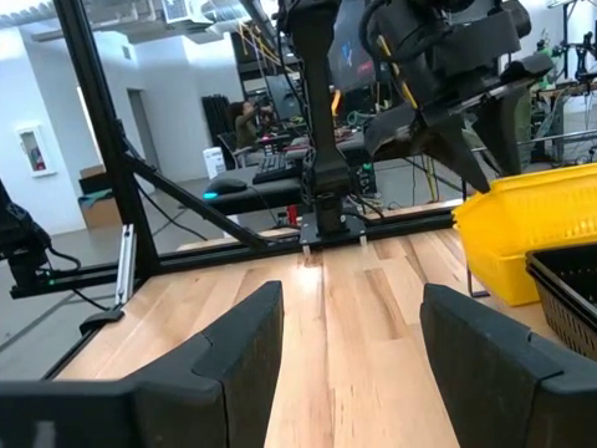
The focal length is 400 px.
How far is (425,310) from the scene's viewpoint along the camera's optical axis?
10.1cm

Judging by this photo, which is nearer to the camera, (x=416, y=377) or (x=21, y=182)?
(x=416, y=377)

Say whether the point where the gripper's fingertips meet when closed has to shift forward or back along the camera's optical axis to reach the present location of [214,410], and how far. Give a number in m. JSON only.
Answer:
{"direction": "back", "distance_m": 0.054}

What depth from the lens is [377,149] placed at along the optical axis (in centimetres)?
34.9

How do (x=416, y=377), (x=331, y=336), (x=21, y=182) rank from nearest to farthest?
(x=416, y=377) → (x=331, y=336) → (x=21, y=182)

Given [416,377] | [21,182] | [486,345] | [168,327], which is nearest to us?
[486,345]

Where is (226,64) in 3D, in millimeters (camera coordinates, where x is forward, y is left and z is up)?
(4605, 801, 1803)

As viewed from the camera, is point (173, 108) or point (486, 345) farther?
point (173, 108)

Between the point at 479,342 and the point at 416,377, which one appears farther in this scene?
the point at 416,377

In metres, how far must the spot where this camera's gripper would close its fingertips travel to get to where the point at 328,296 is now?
0.47

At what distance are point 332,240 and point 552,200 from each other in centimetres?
42.9

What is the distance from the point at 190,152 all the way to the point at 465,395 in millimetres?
4956

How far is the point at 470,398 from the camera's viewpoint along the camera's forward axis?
3.06 inches

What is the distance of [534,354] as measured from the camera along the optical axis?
2.56 inches

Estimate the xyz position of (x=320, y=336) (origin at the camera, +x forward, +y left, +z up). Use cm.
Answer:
(47.5, -2.6, -13.3)

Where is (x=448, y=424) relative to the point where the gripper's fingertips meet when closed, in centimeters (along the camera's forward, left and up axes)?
(20.7, -10.4, -14.2)

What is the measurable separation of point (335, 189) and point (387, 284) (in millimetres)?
223

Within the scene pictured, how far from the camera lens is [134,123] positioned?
15.685 feet

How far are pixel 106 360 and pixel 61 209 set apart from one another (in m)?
4.91

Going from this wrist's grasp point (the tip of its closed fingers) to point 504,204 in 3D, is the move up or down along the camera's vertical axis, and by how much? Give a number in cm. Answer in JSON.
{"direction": "up", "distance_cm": 3.7}

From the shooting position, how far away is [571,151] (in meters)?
3.43

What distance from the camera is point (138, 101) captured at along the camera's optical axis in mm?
4725

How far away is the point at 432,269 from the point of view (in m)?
0.59

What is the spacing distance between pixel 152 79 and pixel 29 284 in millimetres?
4389

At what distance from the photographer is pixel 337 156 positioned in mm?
704

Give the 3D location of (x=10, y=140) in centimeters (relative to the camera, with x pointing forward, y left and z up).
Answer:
(458.2, 315.3, 92.1)

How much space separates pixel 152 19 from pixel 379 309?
4956mm
